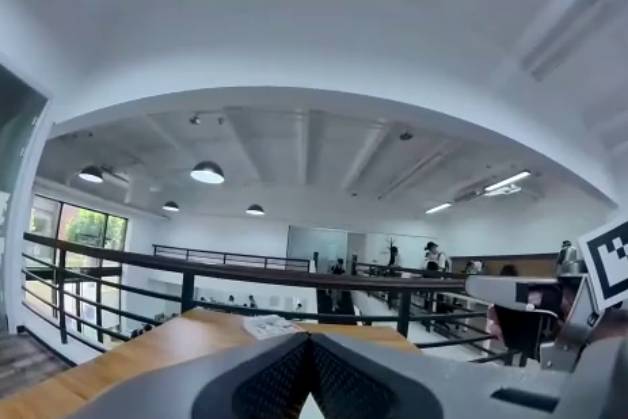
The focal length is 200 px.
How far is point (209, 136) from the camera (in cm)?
412.8
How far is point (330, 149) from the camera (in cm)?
488.9
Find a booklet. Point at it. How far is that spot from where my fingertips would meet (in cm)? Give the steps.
Where the fingertips would meet: at (324, 328), depth: about 11.0 cm
Booklet: at (274, 327), depth: about 74.8 cm
Ahead = object depth - fingertip depth = 74.8 - 11.0 = 63.8 cm
Right of the fingertips: about -14.8 cm
Down from the fingertips: about 31.0 cm
Distance = sqrt(ahead^2 + right^2 + down^2) = sqrt(63.8^2 + (-14.8)^2 + 31.0^2) = 72.5 cm
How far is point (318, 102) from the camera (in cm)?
127.3
